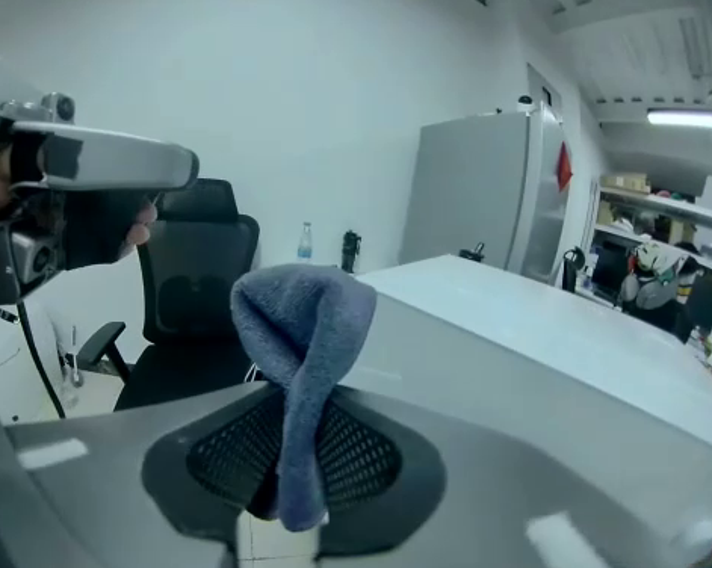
Question: Find the distance between pixel column 115, row 388 and pixel column 328, row 265. Answer in centimeters. Leave out the unit.
Answer: 149

Question: Guess how far pixel column 328, row 265 is from the lens. Answer in centimeters. Leave out the unit.
Answer: 113

Question: how much farther is pixel column 298, row 115 compared to pixel column 449, row 271
Answer in centimeters. Leave out the unit.
Answer: 49

Question: Tell me the depth offset from pixel column 133, row 162 to pixel column 115, row 388. Answer in centimeters. Leave out the unit.
Answer: 76

Question: 120 cm — is pixel column 206, row 268 closer than that to the camera?
Answer: yep

Question: please estimate depth for pixel column 219, row 118
Answer in centimeters. Leave out the unit.
Answer: 70

Question: how far apart pixel column 219, row 118 and pixel column 133, row 162
Answer in centimeters. Leave out the unit.
Answer: 100

Question: Length of the straight line joining pixel column 449, row 271 and pixel column 206, row 268 (centimeters)? Leave out the unit.
Answer: 88

